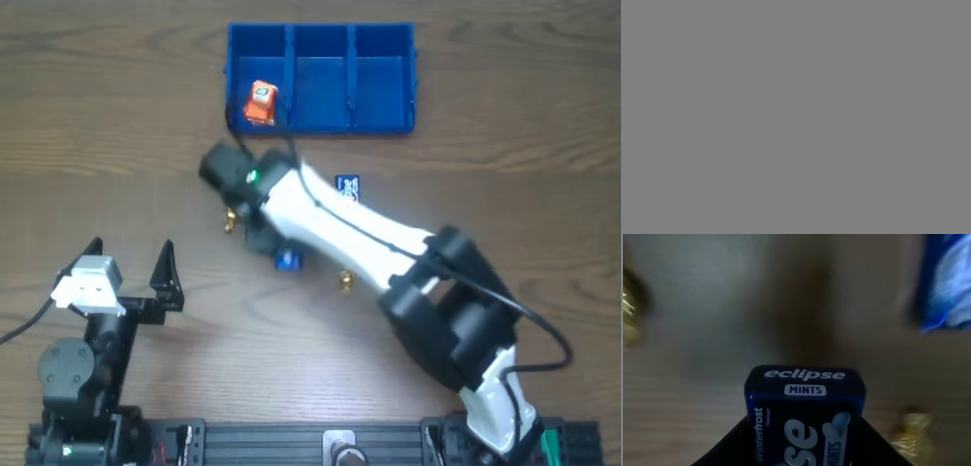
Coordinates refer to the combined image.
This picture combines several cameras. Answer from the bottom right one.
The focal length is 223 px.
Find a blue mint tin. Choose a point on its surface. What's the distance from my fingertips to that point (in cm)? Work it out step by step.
Where the fingertips would meet: at (808, 414), depth ≈ 9.9 cm
Blue mint tin: at (805, 391), depth ≈ 6.5 cm
Ahead = object depth - fingertip depth = 6.5 - 9.9 = -3.4 cm
Right of the fingertips ≈ -0.1 cm
Down from the fingertips ≈ -1.7 cm
Straight-line distance = sqrt(ahead^2 + right^2 + down^2) = sqrt((-3.4)^2 + (-0.1)^2 + (-1.7)^2) = 3.8 cm
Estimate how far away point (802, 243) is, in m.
0.12
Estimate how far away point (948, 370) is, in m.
0.15
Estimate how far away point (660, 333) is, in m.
0.12
